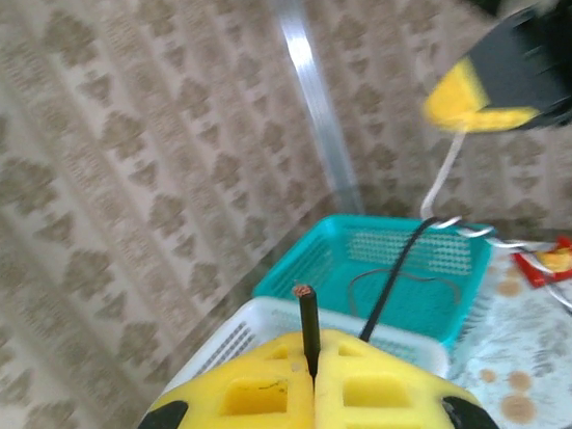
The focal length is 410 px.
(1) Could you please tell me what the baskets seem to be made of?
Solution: Perforated plastic
(2) Pixel (467, 45) — depth? Roughly is fine.
Solution: 656 mm
(3) Which lies at the greater depth: pixel (165, 184) or pixel (57, 107)?
Solution: Pixel (165, 184)
(4) Which has the larger depth value, pixel (494, 213) or the spot at (458, 228)?
Solution: Pixel (494, 213)
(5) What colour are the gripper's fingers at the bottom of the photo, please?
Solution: The gripper's fingers are yellow.
(6) pixel (399, 247) further than 430 mm from cam
Write 1 for yes and 0 for no.
Solution: 1
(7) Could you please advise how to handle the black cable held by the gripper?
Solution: Grip it firmly but gently, and move it slowly so that it doesn't snag or pull tight.
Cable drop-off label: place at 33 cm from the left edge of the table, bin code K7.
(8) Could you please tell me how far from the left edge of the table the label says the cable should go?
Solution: The label says it should go 33 cm from the left edge of the table.
